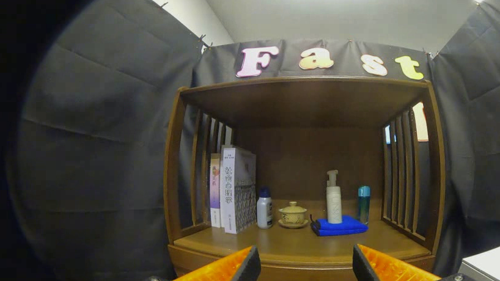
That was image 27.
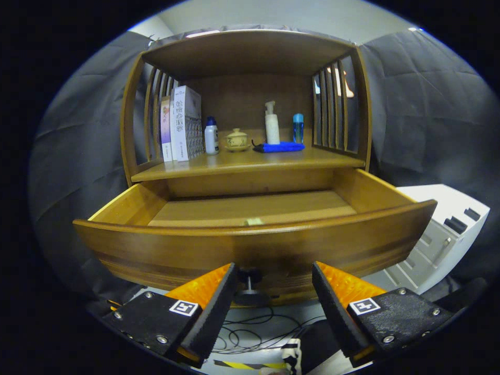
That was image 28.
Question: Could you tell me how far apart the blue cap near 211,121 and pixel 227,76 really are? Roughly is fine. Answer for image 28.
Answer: 27 centimeters

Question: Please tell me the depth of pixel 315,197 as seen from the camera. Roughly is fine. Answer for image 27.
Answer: 60 centimeters

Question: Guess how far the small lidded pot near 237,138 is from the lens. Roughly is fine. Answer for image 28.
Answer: 51 centimeters

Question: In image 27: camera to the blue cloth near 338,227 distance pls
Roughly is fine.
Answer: 42 centimeters

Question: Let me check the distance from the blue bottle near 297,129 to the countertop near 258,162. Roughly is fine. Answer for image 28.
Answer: 29 centimeters

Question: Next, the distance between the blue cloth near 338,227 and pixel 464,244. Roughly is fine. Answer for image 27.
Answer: 91 centimeters

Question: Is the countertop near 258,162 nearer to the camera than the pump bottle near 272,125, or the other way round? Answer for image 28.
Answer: The countertop

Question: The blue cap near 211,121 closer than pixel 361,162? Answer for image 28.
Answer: No

